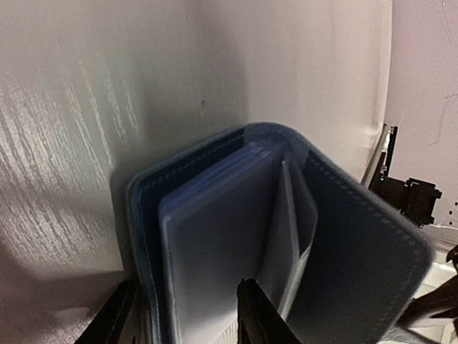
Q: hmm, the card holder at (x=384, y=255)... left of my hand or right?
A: Right, as far as I can tell.
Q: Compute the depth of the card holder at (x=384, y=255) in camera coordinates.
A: Its depth is about 2.9 inches.
